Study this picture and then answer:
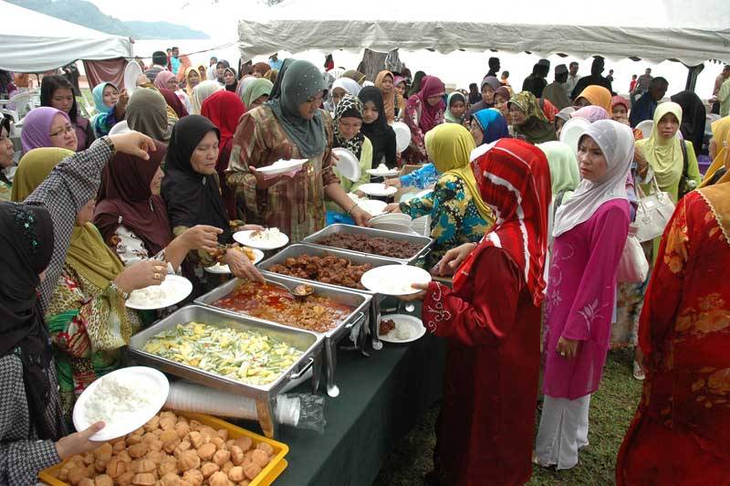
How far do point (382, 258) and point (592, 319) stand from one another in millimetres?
938

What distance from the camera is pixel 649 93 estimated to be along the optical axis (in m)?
6.67

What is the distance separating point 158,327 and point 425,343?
1.13 metres

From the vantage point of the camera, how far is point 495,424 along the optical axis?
1.75 meters

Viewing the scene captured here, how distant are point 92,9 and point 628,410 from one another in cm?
2006

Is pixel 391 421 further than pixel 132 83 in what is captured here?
No

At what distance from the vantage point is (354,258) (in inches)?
93.7

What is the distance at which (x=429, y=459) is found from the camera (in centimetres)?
247

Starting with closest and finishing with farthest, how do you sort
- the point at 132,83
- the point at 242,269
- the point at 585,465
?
1. the point at 242,269
2. the point at 585,465
3. the point at 132,83

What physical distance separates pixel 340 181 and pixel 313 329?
1.79 meters

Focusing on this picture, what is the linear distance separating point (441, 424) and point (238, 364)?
89 centimetres

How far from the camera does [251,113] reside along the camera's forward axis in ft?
8.61

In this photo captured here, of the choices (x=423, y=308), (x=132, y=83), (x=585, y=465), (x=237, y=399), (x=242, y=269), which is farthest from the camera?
(x=132, y=83)

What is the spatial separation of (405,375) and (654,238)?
2.55m

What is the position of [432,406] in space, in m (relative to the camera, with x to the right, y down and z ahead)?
(0.38, 0.94, 2.82)

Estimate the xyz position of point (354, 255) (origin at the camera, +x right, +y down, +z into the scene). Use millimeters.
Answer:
(-51, 60, 2387)

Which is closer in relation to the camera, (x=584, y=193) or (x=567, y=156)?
(x=584, y=193)

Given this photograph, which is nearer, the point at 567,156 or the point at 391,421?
the point at 391,421

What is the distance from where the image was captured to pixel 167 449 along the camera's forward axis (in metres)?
1.29

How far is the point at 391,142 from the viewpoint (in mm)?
4742

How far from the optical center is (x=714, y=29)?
17.6ft

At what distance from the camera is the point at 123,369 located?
1325mm

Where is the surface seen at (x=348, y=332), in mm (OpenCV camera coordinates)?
(-60, 317, 1754)
